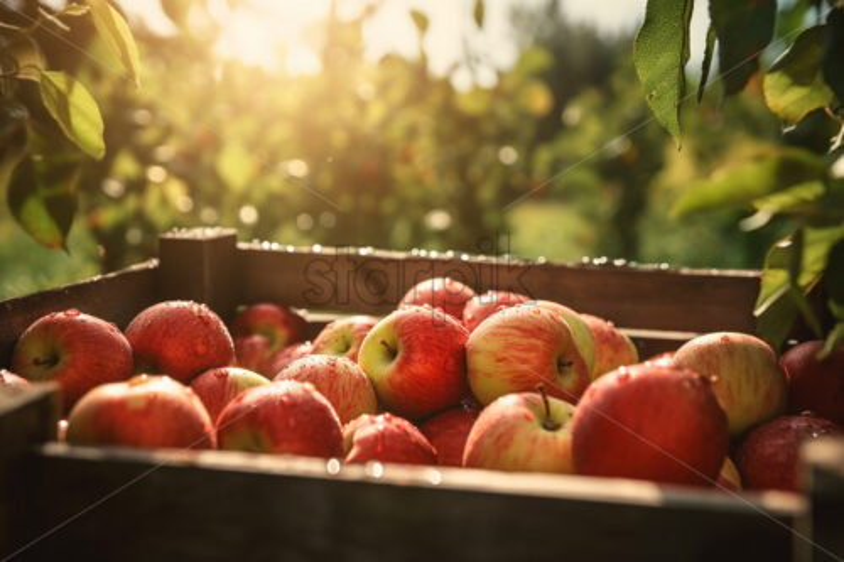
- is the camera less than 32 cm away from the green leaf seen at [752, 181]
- nope
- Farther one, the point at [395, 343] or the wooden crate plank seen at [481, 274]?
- The wooden crate plank seen at [481, 274] is the more distant one.
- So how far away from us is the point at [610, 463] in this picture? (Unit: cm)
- 67.8 cm, roughly.
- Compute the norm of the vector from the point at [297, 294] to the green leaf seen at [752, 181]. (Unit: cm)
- Estimated: 71.3 cm.
